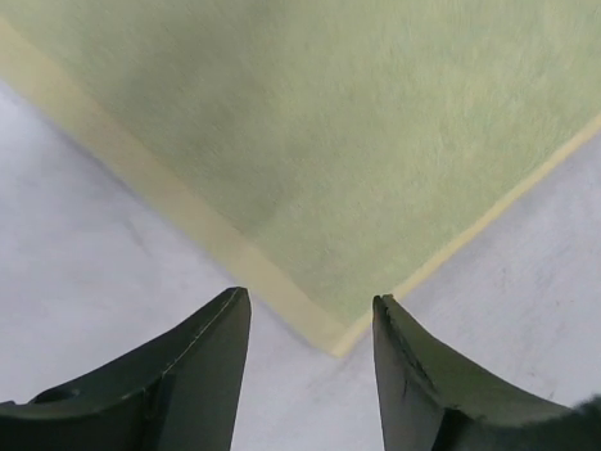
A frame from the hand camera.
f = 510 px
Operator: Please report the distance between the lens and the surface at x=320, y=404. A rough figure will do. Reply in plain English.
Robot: Measured from the camera, the surface at x=320, y=404 is 254 millimeters away.
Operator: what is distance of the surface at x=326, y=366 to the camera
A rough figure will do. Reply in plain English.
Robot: The surface at x=326, y=366 appears at a camera distance of 245 millimeters.
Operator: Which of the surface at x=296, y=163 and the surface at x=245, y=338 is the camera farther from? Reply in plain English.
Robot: Of the surface at x=296, y=163 and the surface at x=245, y=338, the camera is farther from the surface at x=296, y=163.
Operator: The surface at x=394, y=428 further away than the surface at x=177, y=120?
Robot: No.
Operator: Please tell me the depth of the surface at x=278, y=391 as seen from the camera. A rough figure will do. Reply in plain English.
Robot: In camera coordinates, the surface at x=278, y=391 has a depth of 244 millimeters.
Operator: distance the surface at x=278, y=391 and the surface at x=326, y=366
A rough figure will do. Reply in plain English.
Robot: The segment joining the surface at x=278, y=391 and the surface at x=326, y=366 has a length of 27 millimeters.
